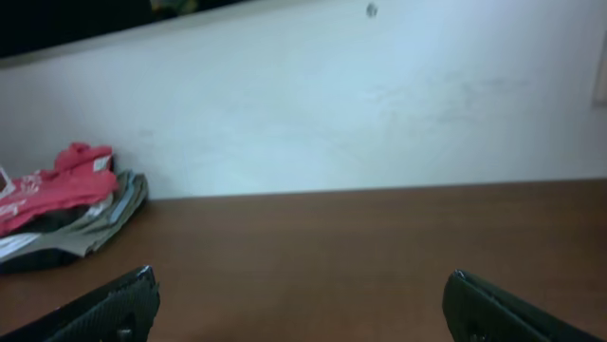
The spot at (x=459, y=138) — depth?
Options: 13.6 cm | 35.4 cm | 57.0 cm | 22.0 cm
57.0 cm
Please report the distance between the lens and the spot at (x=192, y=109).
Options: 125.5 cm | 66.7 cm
66.7 cm
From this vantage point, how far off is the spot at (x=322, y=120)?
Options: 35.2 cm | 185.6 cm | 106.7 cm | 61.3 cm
61.3 cm
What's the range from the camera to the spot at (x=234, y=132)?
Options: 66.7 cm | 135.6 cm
66.7 cm
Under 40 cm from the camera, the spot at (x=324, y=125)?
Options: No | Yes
No
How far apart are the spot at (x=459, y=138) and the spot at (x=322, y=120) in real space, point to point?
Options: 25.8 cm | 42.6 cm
25.8 cm
